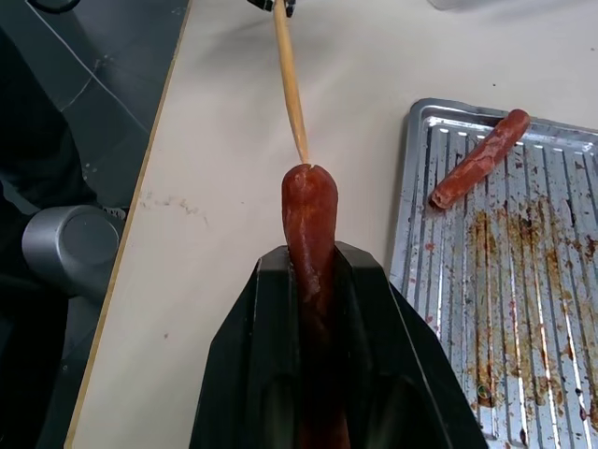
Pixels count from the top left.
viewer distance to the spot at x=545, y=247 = 0.198 meters
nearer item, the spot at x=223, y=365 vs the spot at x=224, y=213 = The spot at x=223, y=365
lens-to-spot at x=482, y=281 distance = 0.190 meters
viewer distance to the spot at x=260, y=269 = 0.078 meters
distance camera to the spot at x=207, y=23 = 0.330 meters
